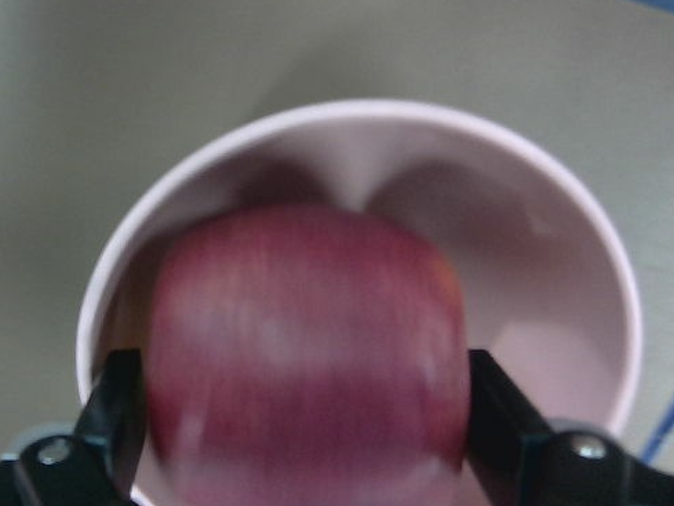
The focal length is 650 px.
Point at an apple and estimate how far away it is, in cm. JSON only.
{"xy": [309, 371], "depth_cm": 12.6}
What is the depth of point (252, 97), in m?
0.173
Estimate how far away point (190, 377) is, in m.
0.128
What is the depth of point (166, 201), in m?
0.151
